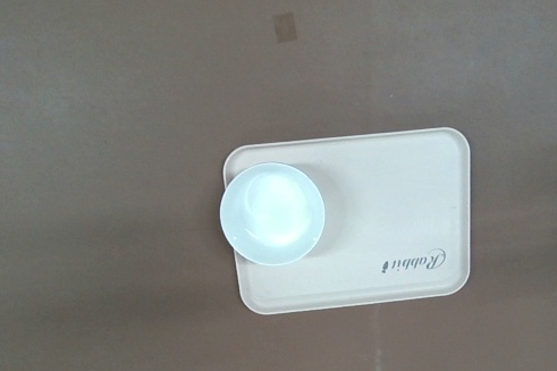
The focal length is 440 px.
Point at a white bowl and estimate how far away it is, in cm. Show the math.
Pixel: (273, 208)
Edges: (220, 213), (323, 213)
Size in the image = 323 - 220 = 103 px
Real size ≈ 11.8 cm
Depth = focal length × real size / size in the image = 440 × 11.8 / 103 = 50.4 cm
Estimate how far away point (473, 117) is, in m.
0.542
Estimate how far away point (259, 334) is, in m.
0.599
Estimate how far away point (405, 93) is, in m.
0.530
